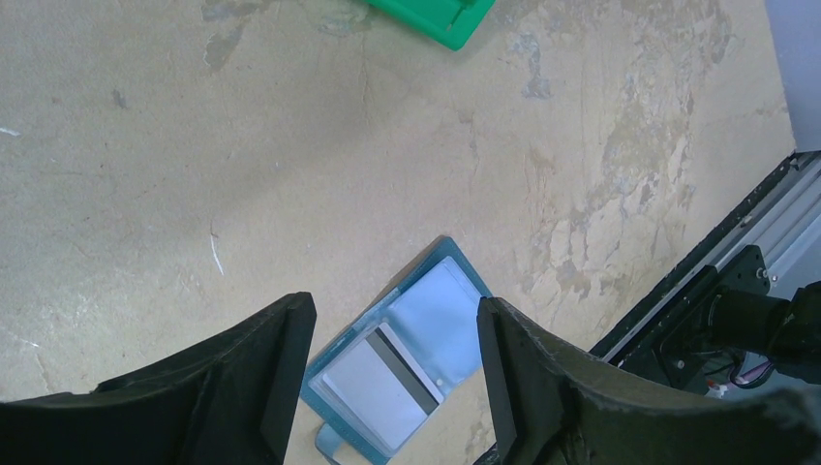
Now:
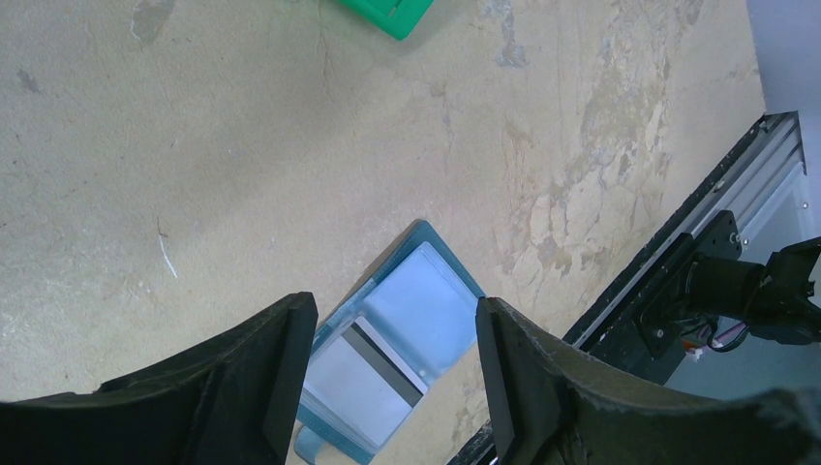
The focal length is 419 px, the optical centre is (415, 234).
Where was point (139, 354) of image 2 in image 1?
[185, 341]
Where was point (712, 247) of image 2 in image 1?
[737, 281]
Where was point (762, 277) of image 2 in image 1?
[787, 313]
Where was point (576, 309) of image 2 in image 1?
[594, 333]
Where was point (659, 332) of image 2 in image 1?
[680, 363]
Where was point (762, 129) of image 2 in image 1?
[793, 166]
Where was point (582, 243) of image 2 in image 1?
[601, 269]
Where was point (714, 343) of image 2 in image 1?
[739, 380]
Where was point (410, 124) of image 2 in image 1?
[439, 147]
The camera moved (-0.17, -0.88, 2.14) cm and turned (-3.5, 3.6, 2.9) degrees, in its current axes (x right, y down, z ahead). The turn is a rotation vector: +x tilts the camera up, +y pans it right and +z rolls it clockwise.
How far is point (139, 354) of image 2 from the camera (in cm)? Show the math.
Match in image 1: (185, 341)
Lens distortion: small
Corrected for the turn = (185, 341) rotated by (3.5, -3.6, -2.9) degrees = (159, 330)
Disparity in y = 330 - 354 = -24 px
Pixels from centre = 330 - 234 = 96 px
Depth = (focal length × move down - pixels from centre × move ahead) / disparity = (419 × (-0.88) - 96 × 2.14) / (-24) = (-368.72 - 205.44) / (-24) = -574.16 / (-24) = 23.9 cm
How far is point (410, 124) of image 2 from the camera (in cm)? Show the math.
Match in image 1: (439, 147)
Lens distortion: small
Corrected for the turn = (439, 147) rotated by (3.5, -3.6, -2.9) degrees = (408, 120)
Disparity in y = 120 - 124 = -4 px, too small to triangulate
Estimated depth ≈ 29.6 cm
